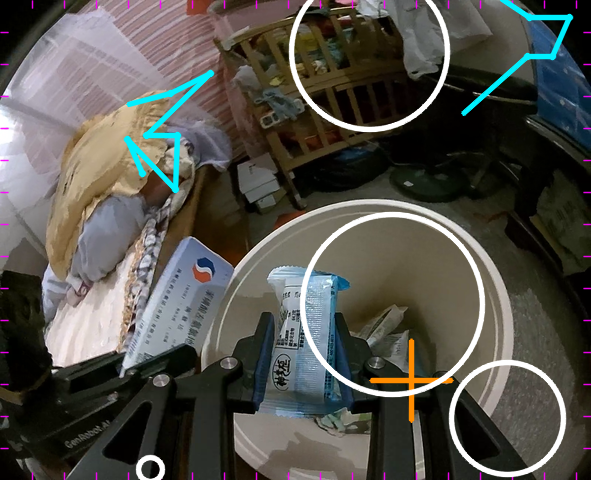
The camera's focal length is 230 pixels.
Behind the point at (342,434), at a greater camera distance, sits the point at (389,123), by 23.4 inches.
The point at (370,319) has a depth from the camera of 14.3 inches.
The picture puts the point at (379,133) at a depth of 33.6 inches.
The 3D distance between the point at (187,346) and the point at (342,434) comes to 9.4 inches.
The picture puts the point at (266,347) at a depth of 3.7 inches.
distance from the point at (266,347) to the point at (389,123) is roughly 42.4 inches
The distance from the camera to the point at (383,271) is 11.3 inches.
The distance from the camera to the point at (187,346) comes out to 5.2 inches.
